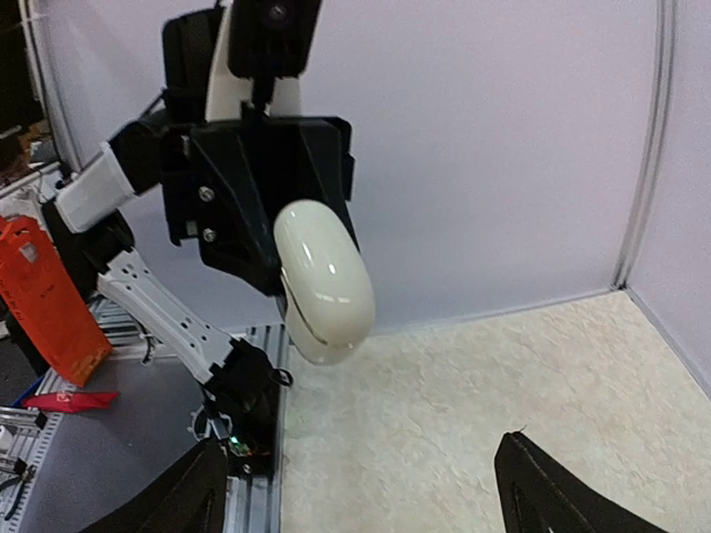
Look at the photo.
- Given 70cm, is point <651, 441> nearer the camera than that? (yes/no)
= Yes
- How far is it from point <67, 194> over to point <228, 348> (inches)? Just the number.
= 10.7
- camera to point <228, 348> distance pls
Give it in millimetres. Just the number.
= 459
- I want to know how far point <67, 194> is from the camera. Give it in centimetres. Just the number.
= 32.7
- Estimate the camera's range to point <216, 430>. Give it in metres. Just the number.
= 0.459
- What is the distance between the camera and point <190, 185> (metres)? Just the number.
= 0.162
